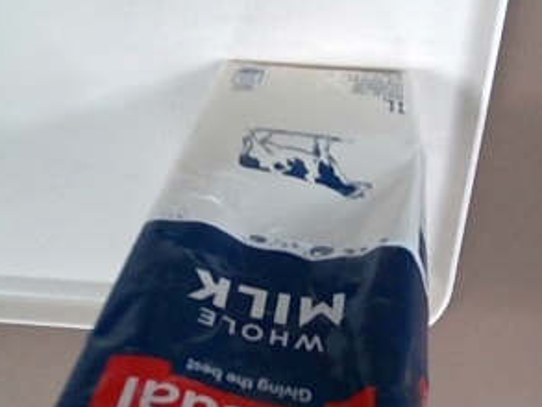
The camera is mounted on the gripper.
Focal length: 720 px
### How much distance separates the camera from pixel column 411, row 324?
About 0.151 m

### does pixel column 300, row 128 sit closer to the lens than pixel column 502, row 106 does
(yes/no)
Yes

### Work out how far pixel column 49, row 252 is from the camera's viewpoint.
About 0.333 m

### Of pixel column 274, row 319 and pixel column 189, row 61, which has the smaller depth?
Pixel column 274, row 319

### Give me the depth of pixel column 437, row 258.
About 0.311 m

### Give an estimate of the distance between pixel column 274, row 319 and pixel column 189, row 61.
About 0.153 m

